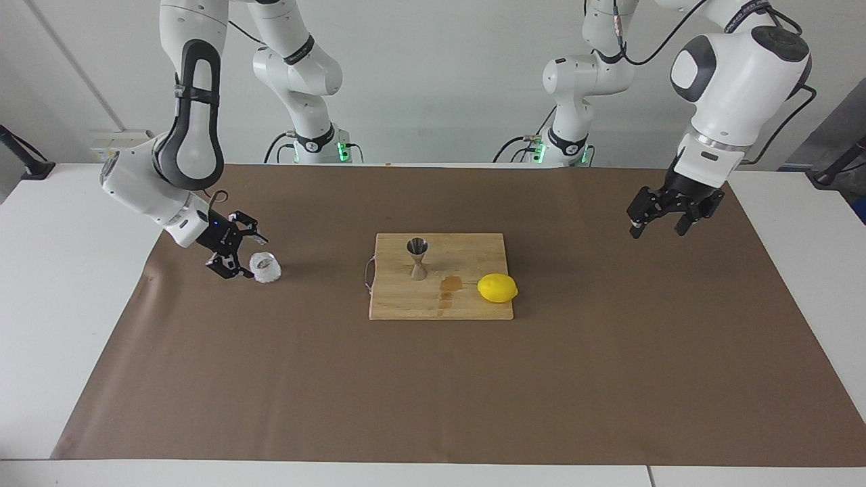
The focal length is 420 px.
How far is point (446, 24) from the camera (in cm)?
153.3
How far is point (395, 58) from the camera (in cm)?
163.0
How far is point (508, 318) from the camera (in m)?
0.949
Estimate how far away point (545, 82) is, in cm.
115.1
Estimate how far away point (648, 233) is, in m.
1.108
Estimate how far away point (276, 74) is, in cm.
111.2
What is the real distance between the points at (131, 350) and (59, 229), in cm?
46.2
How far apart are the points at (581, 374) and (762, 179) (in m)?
0.897
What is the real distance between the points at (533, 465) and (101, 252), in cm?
113.4
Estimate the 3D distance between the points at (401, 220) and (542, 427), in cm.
61.0
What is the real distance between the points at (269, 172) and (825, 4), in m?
2.012
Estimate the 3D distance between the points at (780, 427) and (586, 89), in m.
0.889
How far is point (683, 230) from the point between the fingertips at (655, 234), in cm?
4.6
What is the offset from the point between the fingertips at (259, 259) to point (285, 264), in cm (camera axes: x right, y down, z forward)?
4.2, 1.6, 5.8
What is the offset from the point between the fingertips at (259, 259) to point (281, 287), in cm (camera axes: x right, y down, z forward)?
4.3, 6.9, 2.1
